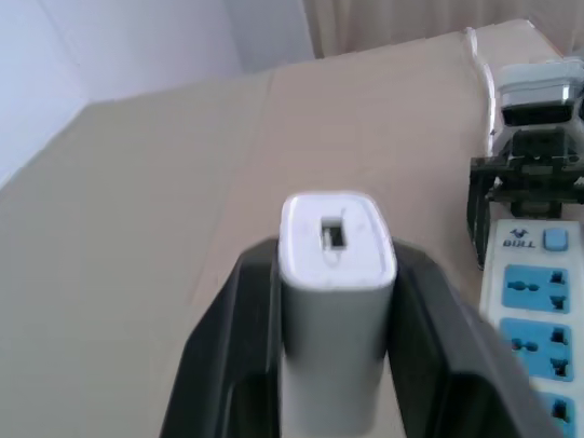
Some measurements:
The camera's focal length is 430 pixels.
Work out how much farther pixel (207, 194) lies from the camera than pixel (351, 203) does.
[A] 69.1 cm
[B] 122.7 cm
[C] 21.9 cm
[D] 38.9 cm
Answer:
[D] 38.9 cm
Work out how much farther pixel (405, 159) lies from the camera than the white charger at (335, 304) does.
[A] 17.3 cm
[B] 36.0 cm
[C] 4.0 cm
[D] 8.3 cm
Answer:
[B] 36.0 cm
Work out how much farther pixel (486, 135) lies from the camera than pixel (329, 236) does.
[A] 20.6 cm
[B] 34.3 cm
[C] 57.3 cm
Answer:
[B] 34.3 cm
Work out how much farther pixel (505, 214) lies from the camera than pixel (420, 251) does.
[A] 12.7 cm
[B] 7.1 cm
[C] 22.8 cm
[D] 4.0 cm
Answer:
[C] 22.8 cm
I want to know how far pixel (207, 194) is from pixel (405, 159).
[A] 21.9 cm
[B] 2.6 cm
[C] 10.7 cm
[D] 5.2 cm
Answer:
[A] 21.9 cm
